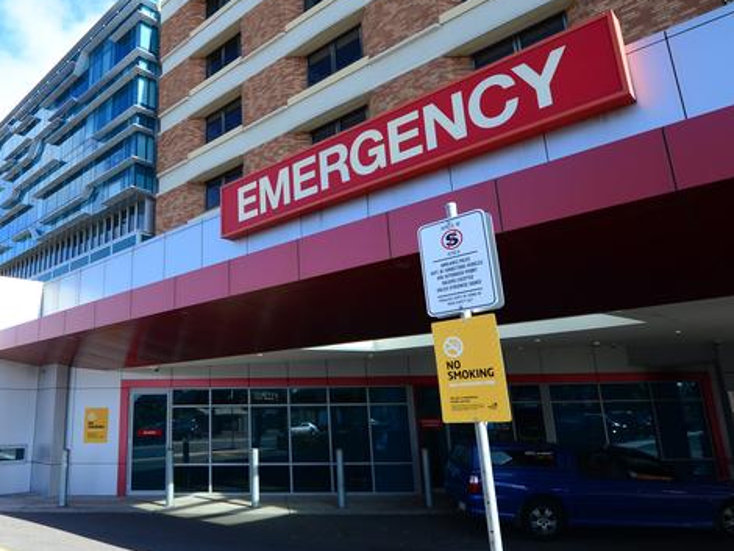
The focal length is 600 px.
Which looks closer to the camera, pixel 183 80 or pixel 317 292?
pixel 317 292

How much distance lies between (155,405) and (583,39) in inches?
669

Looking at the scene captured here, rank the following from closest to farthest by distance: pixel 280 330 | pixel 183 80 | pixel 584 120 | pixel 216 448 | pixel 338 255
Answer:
pixel 584 120, pixel 338 255, pixel 280 330, pixel 216 448, pixel 183 80

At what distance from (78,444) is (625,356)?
17320mm

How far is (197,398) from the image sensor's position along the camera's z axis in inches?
757

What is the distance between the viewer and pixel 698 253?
7367mm

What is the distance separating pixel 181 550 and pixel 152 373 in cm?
970

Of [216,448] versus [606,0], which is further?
[216,448]

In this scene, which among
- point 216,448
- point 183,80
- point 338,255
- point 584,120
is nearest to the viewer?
point 584,120

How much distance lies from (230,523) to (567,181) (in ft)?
36.5

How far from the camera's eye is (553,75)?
6520 mm

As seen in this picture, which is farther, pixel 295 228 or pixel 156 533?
pixel 156 533

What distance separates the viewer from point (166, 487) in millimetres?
16909

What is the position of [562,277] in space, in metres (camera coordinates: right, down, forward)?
(2.69, 0.02, 8.39)

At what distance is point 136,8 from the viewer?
39.9 meters

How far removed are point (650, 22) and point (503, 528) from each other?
11045 millimetres

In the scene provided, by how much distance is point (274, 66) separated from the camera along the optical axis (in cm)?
2009

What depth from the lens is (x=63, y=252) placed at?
47933 millimetres

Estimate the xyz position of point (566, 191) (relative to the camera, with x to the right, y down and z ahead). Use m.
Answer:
(1.93, -0.82, 5.92)

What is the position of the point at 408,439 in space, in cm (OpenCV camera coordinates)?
(130, 521, 1936)

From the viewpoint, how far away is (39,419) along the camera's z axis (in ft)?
62.0

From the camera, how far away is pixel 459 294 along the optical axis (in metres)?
3.99

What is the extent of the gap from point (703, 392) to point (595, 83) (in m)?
16.0
